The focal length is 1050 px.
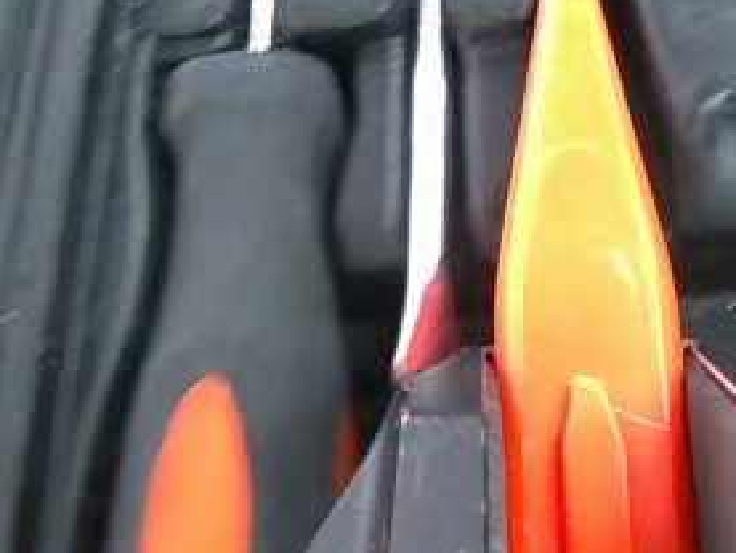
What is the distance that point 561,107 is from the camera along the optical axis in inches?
4.12

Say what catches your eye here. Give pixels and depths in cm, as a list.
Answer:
- slim orange screwdriver (585, 224): 9.6 cm

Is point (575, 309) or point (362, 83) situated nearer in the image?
point (575, 309)

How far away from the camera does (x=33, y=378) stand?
4.54 inches

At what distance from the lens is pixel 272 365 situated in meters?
0.113

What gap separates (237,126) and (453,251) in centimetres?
2.9

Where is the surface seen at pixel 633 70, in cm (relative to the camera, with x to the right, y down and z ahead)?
(3.2, -2.5, 12.5)

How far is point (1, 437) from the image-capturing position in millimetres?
114

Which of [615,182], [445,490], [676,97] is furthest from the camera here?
[676,97]

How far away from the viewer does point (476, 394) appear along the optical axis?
8.6 centimetres

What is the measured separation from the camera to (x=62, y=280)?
0.398ft

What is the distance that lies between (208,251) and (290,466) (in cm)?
2.8

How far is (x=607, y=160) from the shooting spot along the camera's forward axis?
100mm

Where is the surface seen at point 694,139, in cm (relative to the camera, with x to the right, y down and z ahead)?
(3.7, -1.5, 11.6)

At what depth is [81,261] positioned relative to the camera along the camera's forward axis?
124 millimetres

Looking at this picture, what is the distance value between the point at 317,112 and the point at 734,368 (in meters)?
0.062

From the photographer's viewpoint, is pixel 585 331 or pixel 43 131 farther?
pixel 43 131
